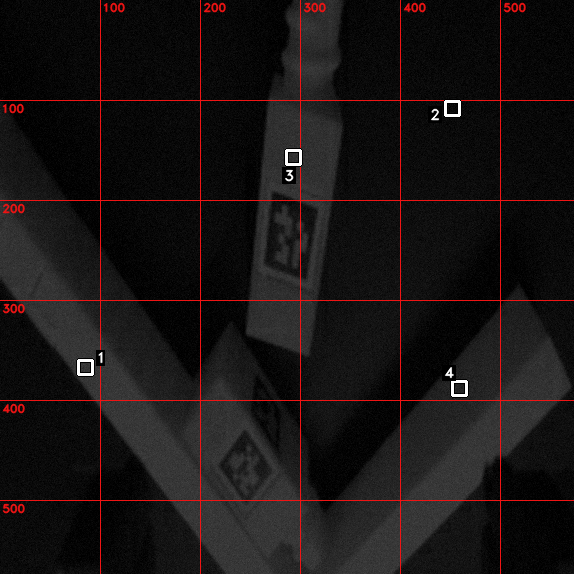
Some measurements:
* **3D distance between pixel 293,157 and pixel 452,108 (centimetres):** 7.8
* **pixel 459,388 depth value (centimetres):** 20.7
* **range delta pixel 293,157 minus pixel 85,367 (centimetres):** -2.7
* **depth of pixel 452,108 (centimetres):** 18.6
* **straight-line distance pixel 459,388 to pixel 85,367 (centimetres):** 18.3
